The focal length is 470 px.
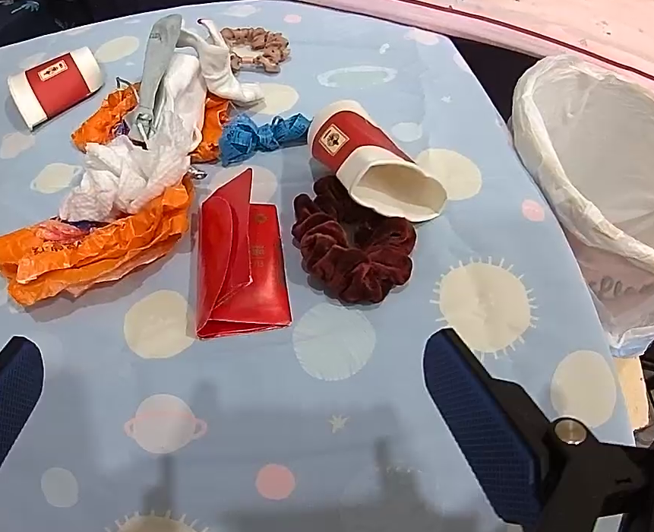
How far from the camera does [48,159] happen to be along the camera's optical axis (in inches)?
13.22

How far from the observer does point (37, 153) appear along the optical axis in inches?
13.43

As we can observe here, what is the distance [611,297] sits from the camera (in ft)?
1.078

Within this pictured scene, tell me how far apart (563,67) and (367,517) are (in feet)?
1.404

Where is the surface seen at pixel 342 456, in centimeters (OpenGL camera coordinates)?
(1.1, -10.0, -23.2)

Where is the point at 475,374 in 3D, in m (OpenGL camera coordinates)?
(0.033, -0.024, -0.097)

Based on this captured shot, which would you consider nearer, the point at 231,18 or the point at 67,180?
the point at 67,180

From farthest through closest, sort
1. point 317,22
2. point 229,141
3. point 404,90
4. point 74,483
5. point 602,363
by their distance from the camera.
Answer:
point 317,22
point 404,90
point 229,141
point 602,363
point 74,483

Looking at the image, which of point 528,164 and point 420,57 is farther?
point 420,57

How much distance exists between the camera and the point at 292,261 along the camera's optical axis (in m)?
0.294

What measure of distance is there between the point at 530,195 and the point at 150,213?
0.271 meters

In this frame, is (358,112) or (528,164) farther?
(528,164)

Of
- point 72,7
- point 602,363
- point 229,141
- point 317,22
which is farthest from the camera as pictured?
point 72,7

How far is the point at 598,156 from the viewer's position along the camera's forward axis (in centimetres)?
47.8

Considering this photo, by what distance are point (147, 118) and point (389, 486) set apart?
0.275m

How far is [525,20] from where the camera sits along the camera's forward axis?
42.4cm

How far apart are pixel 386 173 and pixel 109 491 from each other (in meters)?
0.233

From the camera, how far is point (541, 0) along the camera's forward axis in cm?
45.8

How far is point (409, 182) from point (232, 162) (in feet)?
0.447

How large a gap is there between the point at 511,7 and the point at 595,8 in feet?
0.524

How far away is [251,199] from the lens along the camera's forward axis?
0.319 meters

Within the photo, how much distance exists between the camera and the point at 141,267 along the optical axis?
0.939ft

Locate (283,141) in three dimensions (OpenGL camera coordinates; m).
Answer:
(-0.032, 0.095, -0.350)
